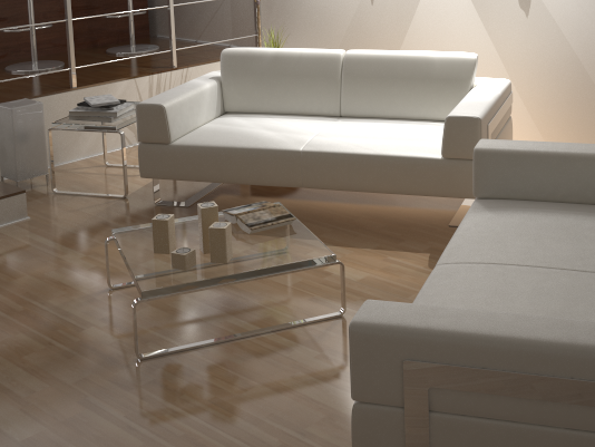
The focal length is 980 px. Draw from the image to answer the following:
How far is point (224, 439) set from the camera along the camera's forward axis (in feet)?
10.4

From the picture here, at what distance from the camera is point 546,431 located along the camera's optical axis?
2.39 metres

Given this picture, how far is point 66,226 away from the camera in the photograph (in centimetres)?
506

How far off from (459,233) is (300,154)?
1.37m

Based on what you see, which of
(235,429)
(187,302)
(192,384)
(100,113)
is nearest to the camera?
(235,429)

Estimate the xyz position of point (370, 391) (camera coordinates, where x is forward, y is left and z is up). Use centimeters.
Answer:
(252, -18, -40)

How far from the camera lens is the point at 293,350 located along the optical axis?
367 cm

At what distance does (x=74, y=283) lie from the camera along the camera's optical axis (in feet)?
14.3

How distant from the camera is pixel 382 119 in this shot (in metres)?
5.14

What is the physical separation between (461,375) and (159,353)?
61.1 inches

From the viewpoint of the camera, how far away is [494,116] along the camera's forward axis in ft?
15.3

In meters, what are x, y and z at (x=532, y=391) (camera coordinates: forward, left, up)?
(2.36, -0.55, -0.38)

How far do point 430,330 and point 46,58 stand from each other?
17.6 ft

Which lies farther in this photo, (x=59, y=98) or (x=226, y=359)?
(x=59, y=98)

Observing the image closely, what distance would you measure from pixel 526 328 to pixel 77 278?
8.25 ft

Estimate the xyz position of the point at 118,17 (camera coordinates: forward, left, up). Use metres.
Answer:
(7.17, 1.33, 1.50)

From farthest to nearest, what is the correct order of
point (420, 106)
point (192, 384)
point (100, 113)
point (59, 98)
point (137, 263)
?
point (59, 98), point (100, 113), point (420, 106), point (137, 263), point (192, 384)

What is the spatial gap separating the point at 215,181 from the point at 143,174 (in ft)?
1.32

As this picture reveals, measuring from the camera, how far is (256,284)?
4.24m

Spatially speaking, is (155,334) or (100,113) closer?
(155,334)

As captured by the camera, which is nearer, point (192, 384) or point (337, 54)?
point (192, 384)

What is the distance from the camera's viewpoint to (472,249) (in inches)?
133

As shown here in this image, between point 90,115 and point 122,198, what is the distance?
486 mm
